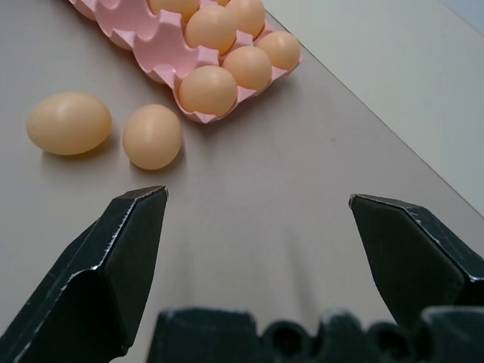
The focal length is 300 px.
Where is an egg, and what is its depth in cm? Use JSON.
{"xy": [69, 124], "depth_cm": 18.3}
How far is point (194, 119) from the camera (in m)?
0.228
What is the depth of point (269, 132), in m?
0.264
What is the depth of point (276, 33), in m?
0.276
